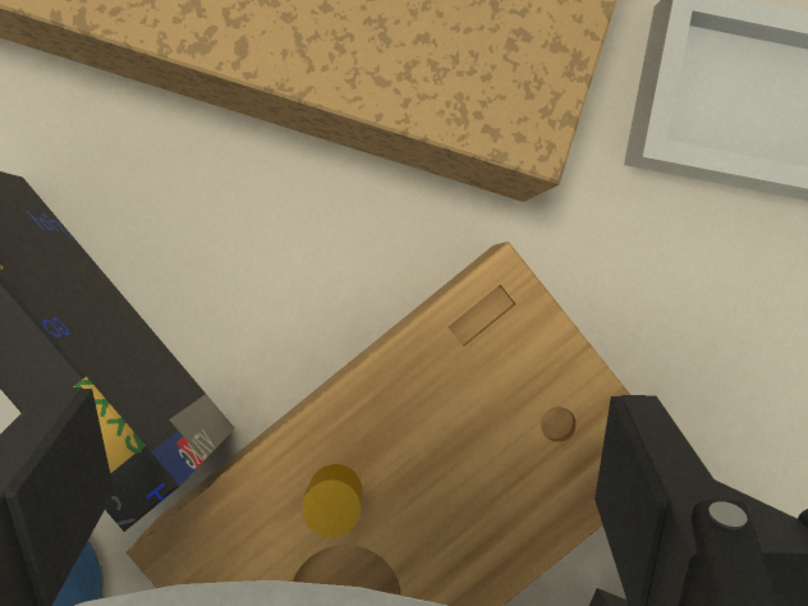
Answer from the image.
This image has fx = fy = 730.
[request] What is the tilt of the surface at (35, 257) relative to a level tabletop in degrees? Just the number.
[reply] 90
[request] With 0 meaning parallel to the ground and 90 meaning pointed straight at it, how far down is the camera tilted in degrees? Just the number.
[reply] 87
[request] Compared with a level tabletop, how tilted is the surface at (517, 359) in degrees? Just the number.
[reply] 0
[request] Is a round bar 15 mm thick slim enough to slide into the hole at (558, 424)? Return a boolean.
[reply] False
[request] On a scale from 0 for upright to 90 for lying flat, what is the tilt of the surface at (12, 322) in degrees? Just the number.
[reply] 90
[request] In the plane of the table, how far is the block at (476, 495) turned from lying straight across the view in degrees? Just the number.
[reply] 39
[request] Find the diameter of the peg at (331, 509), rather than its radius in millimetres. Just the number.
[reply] 15
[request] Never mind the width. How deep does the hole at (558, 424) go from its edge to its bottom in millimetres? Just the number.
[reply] 4
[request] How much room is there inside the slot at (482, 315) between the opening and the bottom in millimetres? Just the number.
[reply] 4
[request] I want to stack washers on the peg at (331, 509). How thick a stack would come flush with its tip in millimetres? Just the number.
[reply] 16
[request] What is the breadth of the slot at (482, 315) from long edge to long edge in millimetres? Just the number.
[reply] 7
